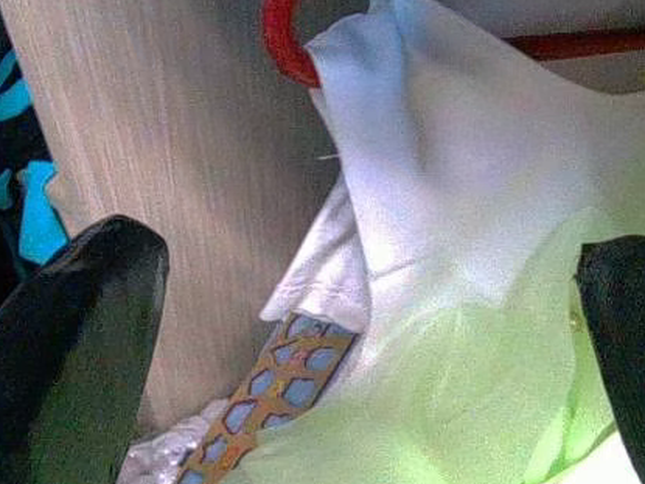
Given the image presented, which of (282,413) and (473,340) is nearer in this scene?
(473,340)

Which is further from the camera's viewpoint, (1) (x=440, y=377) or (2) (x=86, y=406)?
(1) (x=440, y=377)

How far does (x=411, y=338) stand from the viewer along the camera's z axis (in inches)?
7.47

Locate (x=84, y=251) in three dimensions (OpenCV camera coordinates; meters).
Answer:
(-0.030, 0.001, 0.081)

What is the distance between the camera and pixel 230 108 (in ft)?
1.60

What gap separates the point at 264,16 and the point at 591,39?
4.28 inches

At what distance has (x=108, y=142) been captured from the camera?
419mm

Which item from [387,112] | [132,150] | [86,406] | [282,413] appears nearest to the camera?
[86,406]

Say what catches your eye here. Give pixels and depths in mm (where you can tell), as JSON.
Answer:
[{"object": "green fabric", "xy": [451, 466], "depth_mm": 205}, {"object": "white garment", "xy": [482, 156], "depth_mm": 167}, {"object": "red hanger", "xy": [278, 13]}]

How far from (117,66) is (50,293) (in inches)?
14.25

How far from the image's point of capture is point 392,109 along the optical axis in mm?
151

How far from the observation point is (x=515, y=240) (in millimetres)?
181

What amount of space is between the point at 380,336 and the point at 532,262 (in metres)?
0.05

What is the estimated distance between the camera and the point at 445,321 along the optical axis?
0.19 metres

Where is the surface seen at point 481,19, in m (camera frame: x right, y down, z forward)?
(0.043, -0.061, 0.172)

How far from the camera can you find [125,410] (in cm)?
8.4

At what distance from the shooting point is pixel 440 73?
155 mm

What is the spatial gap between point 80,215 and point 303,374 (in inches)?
9.33
